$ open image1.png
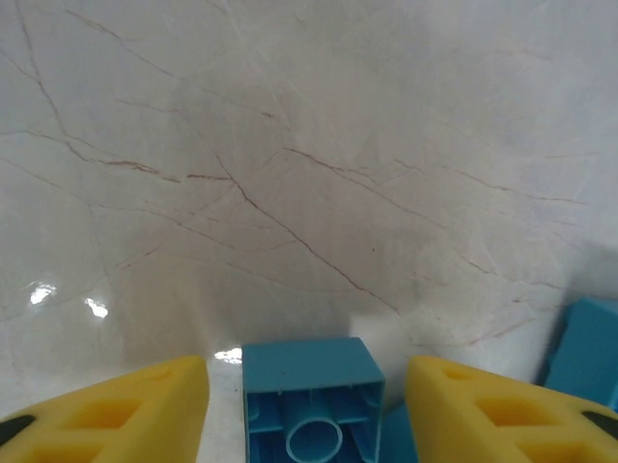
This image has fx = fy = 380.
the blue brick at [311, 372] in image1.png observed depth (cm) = 9
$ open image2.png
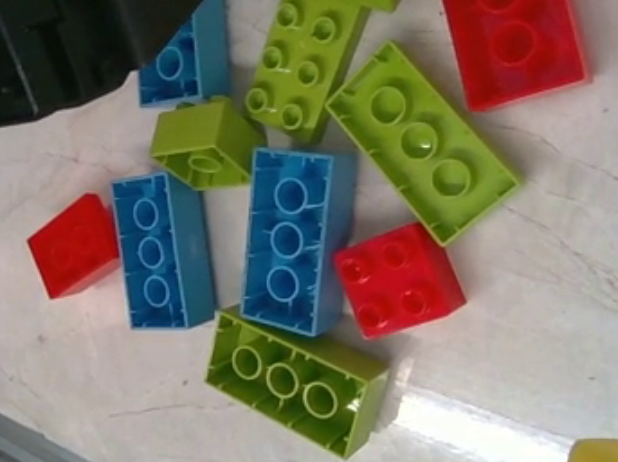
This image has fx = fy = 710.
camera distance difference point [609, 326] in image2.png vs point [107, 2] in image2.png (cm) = 4
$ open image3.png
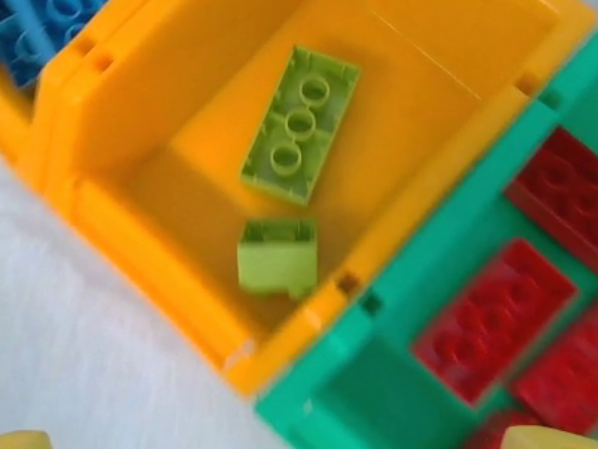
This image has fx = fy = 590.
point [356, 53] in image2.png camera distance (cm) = 26
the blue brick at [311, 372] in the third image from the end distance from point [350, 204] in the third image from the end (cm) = 4
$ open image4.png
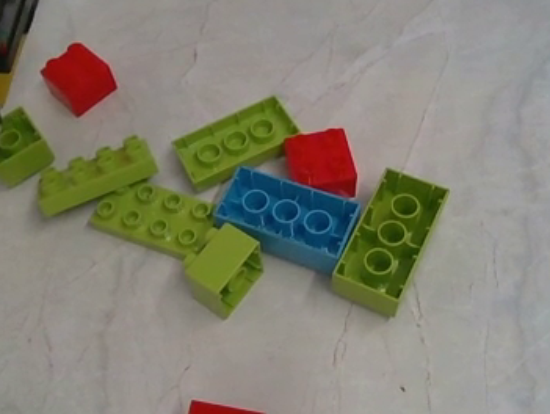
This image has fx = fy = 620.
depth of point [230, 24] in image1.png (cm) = 8
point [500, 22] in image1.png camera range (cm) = 9
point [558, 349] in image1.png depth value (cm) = 12
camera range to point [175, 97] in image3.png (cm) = 25
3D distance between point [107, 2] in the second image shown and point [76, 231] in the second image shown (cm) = 14
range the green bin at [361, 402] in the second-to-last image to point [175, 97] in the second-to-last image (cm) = 15
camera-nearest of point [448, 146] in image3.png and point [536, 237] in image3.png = point [448, 146] in image3.png
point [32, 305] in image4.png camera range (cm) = 30
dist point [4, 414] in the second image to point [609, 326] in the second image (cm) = 31
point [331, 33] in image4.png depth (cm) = 39
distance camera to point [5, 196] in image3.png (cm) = 27
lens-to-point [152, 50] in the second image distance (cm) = 20
